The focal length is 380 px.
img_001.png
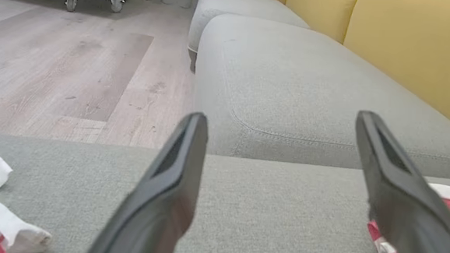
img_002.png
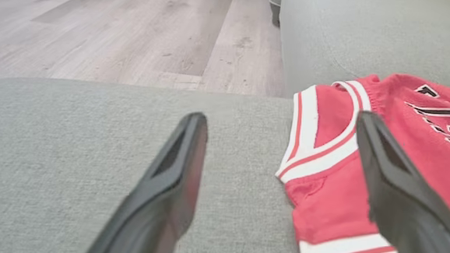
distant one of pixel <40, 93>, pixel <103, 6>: pixel <103, 6>
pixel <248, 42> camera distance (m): 1.56
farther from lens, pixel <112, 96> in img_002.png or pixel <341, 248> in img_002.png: pixel <112, 96> in img_002.png
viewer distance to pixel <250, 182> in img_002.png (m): 0.27
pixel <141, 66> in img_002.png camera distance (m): 1.30
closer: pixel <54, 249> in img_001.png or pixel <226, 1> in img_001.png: pixel <54, 249> in img_001.png
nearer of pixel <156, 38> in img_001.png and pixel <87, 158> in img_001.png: pixel <87, 158> in img_001.png
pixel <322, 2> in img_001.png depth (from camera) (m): 1.90
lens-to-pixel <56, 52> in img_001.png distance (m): 1.74
